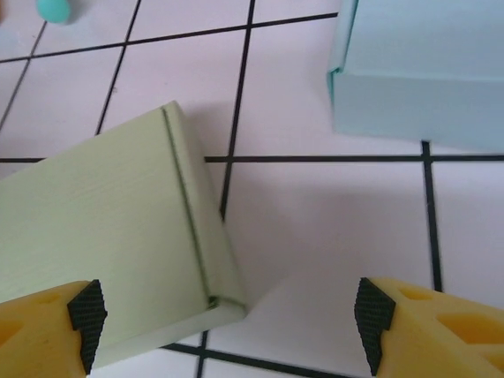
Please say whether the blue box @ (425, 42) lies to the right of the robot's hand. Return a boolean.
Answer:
True
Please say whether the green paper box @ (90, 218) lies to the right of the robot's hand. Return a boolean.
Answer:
False
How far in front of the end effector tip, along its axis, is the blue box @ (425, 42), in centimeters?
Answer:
Approx. 8.5 centimeters.
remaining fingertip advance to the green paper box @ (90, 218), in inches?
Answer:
Approx. 2.8 inches.
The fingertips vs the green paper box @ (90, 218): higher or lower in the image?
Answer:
Lower.
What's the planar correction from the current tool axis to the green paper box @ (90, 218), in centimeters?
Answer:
Left 6.5 centimeters, then down 2.3 centimeters.
